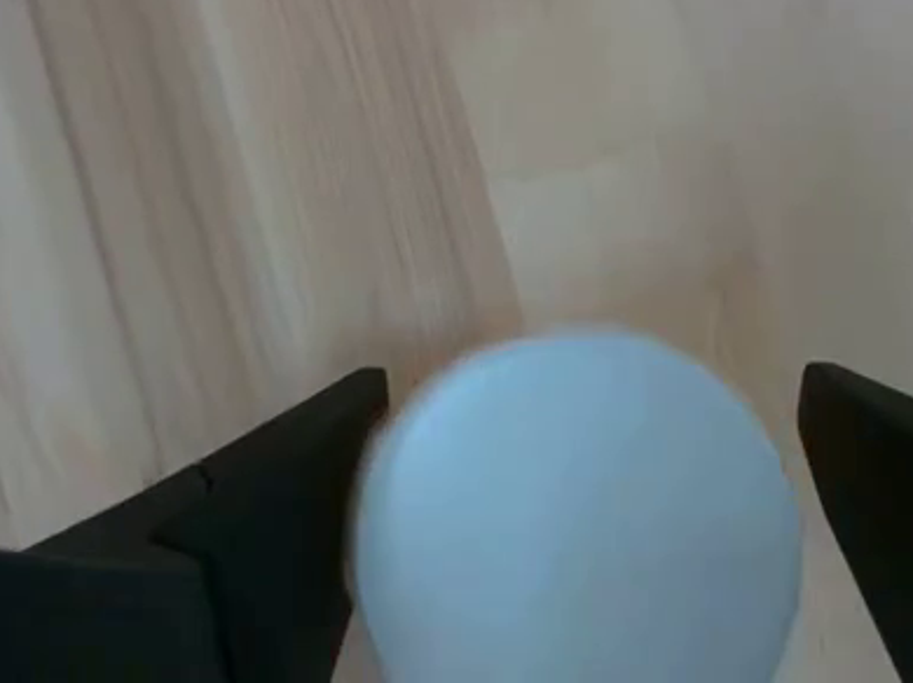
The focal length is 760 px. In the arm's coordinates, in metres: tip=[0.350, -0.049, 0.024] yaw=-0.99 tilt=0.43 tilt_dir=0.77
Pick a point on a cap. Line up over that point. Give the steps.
Cap: pixel (574, 497)
Where the gripper would land: (594, 402)
Gap right in the picture ≈ -0.002 m
Gap up in the picture ≈ -0.006 m
Picture right, in the arm's axes = (cos(yaw), sin(yaw)) = (cos(-0.99), sin(-0.99)) = (0.549, -0.836)
Picture up, in the arm's axes = (-sin(yaw), cos(yaw)) = (0.836, 0.549)
Move = gap right × picture right + gap up × picture up = -0.002 × (0.549, -0.836) + (-0.006) × (0.836, 0.549) = (-0.006, -0.002) m
Goal = tip + move = (0.350, -0.049) + (-0.006, -0.002) = (0.344, -0.051) m
Length of the move = √((-0.006)² + (-0.002)²) = 0.006 m
Lined up already (within 0.02 m)? 0.006 < 0.02, so yes
